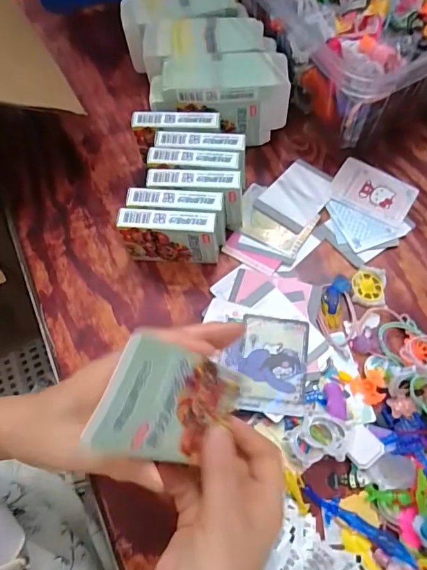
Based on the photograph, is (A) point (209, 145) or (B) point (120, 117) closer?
(A) point (209, 145)

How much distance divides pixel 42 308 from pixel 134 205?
0.15 m

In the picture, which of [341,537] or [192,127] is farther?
[192,127]

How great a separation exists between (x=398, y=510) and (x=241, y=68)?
17.36 inches

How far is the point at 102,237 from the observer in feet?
1.54

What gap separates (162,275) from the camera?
1.456 ft

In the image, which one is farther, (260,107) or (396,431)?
(260,107)

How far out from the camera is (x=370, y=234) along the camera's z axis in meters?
0.45

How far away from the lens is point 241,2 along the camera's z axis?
52.8 centimetres

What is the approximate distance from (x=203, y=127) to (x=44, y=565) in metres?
0.42

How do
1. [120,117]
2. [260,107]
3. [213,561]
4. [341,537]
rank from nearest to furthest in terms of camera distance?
[213,561]
[341,537]
[260,107]
[120,117]

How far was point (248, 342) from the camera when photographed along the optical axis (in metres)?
0.39

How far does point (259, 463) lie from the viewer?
0.938 feet

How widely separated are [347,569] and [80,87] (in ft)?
1.99

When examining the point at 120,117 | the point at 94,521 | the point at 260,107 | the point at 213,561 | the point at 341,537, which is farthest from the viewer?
the point at 120,117

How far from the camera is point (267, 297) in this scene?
412 millimetres

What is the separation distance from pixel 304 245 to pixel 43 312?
0.28 m

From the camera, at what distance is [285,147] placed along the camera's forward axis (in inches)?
20.03

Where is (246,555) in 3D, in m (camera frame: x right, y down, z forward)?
(0.019, 0.154, 0.235)

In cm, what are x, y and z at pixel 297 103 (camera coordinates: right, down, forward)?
(10.5, -22.7, 53.3)

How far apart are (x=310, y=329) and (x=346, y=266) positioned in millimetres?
87

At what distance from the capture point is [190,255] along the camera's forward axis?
17.00 inches

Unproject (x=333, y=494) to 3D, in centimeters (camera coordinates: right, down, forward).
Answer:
(10.0, 17.6, 34.6)
